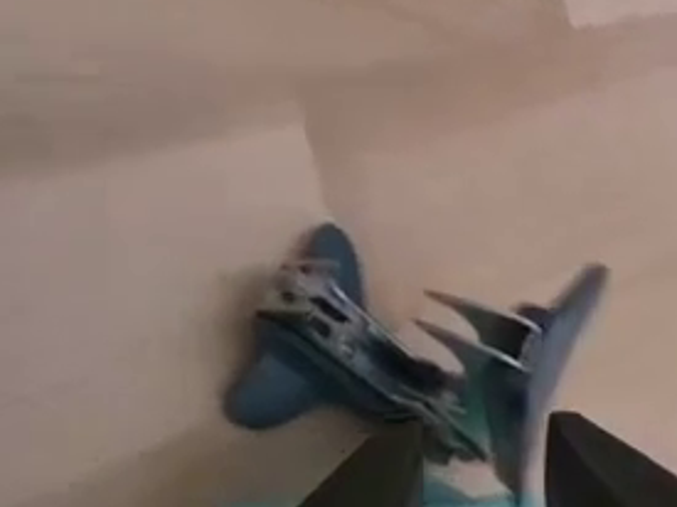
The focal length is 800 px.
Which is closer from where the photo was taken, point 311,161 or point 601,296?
point 311,161

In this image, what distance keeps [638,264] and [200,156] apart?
0.379 feet

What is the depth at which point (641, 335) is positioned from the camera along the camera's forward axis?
0.19 m

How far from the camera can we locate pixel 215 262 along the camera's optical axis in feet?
0.42

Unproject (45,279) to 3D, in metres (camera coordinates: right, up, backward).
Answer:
(-0.040, -0.004, -0.114)

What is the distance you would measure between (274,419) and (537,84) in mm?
96

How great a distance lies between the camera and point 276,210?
0.14m

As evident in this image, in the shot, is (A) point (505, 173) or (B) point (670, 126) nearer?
(A) point (505, 173)

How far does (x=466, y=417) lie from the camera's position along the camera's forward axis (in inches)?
4.62

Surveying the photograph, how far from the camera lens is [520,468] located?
111 mm

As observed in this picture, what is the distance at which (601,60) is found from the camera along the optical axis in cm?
18.9

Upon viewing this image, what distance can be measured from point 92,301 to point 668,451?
0.481 ft

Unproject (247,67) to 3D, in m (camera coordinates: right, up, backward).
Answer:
(-0.014, 0.030, -0.135)

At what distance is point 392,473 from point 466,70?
4.06 inches

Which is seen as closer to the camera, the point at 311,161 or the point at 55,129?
the point at 55,129

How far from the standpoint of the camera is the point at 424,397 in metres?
0.13

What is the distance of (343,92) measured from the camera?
5.72 inches
